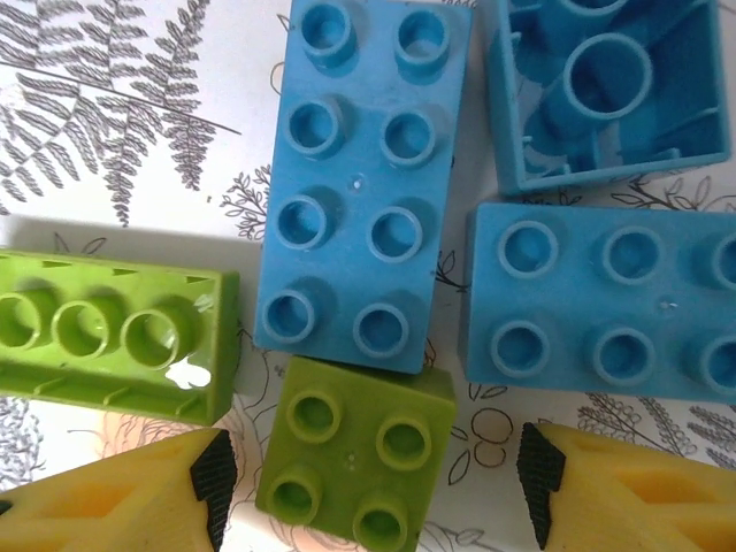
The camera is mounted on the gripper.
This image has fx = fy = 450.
### Sliding a ruler held flat across the picture from its bottom edge upward, which of the blue two-by-four brick at pixel (x=362, y=185) or the lime two-by-two brick at pixel (x=358, y=461) does the ruler reach first?
a: the blue two-by-four brick b: the lime two-by-two brick
b

### With y growing downward, would a filter keeping objects whose y is greater than the y of the blue two-by-four brick at pixel (x=362, y=185) keep the lime two-by-two brick at pixel (x=358, y=461)?
a: no b: yes
b

